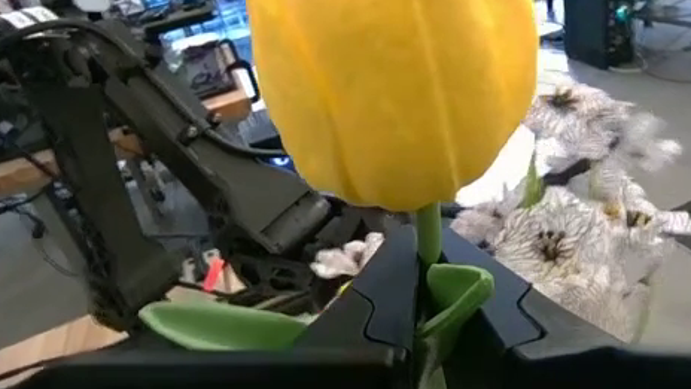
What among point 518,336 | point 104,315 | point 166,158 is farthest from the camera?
point 104,315

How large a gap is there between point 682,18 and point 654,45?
0.864ft

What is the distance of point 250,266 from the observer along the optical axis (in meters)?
0.323

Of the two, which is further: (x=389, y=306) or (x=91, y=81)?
(x=91, y=81)

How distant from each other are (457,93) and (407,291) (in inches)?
1.21

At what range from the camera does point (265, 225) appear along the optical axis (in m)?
0.319

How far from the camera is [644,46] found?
323.6 cm

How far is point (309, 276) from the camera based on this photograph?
297 mm

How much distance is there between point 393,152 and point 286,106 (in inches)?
0.77

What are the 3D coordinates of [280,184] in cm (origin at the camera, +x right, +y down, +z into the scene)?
(-4.4, -0.8, 33.7)

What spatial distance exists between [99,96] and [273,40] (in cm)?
39.4

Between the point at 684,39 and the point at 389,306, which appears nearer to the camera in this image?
the point at 389,306

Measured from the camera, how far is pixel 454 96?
0.232 feet

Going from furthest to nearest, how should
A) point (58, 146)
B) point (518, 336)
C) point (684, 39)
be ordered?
point (684, 39), point (58, 146), point (518, 336)

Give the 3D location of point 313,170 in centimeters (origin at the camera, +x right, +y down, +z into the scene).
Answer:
(-0.5, -0.4, 8.4)

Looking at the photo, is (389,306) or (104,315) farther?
(104,315)

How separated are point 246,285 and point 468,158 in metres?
0.282

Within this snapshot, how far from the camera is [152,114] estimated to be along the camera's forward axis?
1.067ft

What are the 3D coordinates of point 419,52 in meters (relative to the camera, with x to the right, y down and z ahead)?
(0.011, -0.020, 0.068)

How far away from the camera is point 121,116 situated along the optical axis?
337 mm

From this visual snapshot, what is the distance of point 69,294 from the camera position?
96.41 inches

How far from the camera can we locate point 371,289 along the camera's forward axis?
0.243 feet
